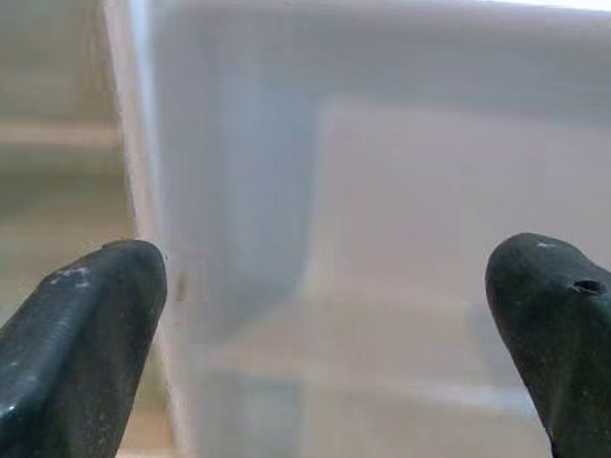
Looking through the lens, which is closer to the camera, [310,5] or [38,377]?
[38,377]

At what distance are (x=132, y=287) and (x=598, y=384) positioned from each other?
0.223 ft

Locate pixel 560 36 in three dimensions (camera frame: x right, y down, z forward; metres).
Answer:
(0.072, -0.054, 0.152)

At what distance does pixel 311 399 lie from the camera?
280mm

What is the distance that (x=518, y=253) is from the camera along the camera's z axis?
96 millimetres

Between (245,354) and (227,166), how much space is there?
0.339ft

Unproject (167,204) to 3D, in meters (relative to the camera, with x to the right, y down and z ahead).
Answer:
(-0.054, -0.010, 0.209)

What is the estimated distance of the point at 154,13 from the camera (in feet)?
0.53

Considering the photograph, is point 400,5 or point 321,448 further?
point 321,448

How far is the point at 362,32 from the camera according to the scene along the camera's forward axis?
0.16 metres

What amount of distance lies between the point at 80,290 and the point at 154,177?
0.13 m

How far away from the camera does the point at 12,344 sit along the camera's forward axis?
62mm

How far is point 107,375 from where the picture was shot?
0.237 ft

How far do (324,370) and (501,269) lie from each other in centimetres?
17.6

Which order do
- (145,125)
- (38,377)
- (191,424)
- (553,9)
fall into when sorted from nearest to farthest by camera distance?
(38,377)
(553,9)
(145,125)
(191,424)

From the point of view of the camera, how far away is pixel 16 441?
0.178 feet

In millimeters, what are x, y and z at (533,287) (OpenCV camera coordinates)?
(37, 10, 88)

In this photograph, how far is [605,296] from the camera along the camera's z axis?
73mm

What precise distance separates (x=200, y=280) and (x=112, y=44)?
106 mm

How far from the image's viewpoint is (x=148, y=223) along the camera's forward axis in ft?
0.71

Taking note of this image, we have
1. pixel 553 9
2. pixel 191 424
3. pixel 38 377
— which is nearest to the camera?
pixel 38 377

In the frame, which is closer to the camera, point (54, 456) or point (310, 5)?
point (54, 456)

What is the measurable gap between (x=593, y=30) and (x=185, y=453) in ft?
0.98
